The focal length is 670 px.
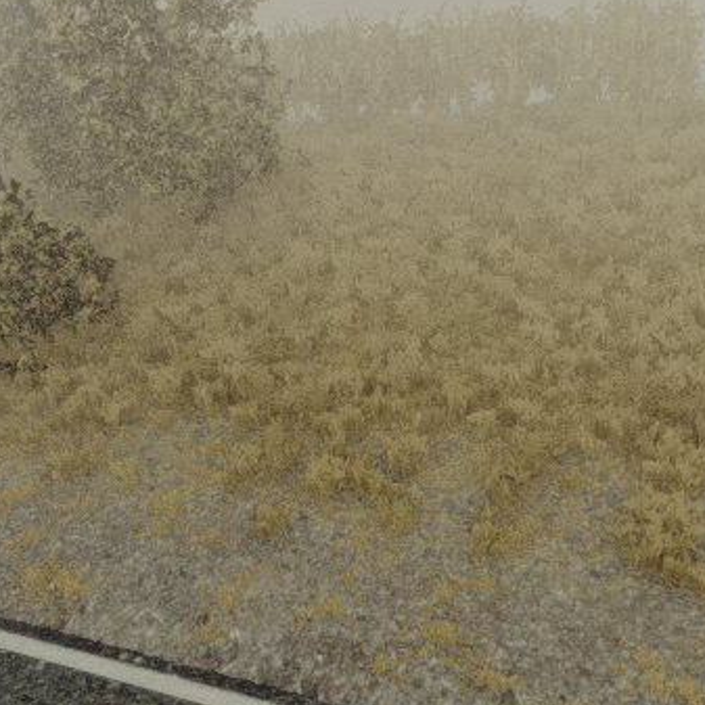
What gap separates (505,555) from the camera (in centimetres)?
655

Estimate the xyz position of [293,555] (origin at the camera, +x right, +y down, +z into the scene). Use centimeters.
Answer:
(-63, 216, 687)

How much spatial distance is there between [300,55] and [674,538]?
51.9 ft

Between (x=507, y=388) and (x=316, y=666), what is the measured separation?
3.93 metres

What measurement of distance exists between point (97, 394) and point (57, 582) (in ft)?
11.1

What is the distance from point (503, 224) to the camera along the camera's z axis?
11.5m

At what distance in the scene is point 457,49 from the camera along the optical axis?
1675 centimetres

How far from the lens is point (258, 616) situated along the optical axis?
250 inches

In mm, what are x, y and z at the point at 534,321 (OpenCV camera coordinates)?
(2484, -389, 9385)

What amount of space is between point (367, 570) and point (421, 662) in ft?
3.64

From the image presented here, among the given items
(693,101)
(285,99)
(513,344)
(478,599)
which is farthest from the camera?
(285,99)

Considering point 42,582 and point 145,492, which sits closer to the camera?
point 42,582

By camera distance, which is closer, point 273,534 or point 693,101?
point 273,534

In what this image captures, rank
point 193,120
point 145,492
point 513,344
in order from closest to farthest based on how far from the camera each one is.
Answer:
point 145,492 → point 513,344 → point 193,120

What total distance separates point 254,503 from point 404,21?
2182 centimetres

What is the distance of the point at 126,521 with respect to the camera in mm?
7552

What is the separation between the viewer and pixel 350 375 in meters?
8.51

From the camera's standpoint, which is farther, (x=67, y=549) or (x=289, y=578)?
(x=67, y=549)

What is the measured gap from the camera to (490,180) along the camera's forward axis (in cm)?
1283

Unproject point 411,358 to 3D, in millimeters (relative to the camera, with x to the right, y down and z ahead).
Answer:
(762, 120, 8966)

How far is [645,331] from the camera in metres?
8.24

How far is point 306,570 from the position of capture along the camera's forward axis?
22.0ft

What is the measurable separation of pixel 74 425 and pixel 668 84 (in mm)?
12267
